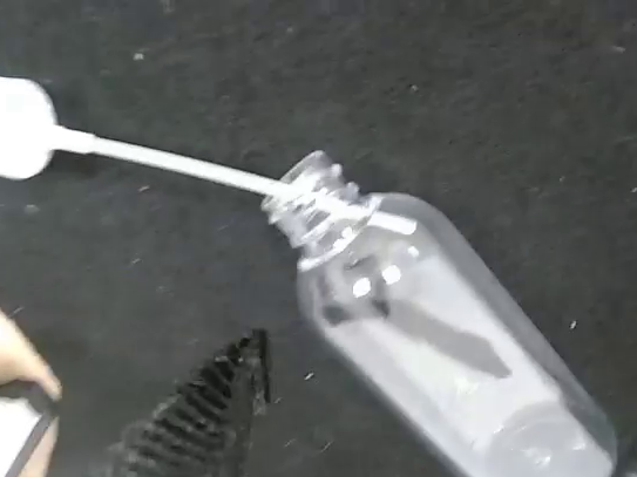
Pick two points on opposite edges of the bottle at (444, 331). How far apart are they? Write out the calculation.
True span ≈ 5.2 cm
Endpoints: (379, 392), (497, 282)
Span in pixels = √((497 - 379)² + (392 - 282)²) = 161 px
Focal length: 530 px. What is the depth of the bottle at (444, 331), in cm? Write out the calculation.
Depth = focal length · true span / span in pixels = 530 · 5.2 / 161 = 17.1 cm
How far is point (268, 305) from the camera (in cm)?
16.1
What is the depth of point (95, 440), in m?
0.189
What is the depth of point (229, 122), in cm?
13.7
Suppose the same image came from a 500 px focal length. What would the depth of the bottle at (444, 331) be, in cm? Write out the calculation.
Depth = focal length · true span / span in pixels = 500 · 5.2 / 161 = 16.1 cm
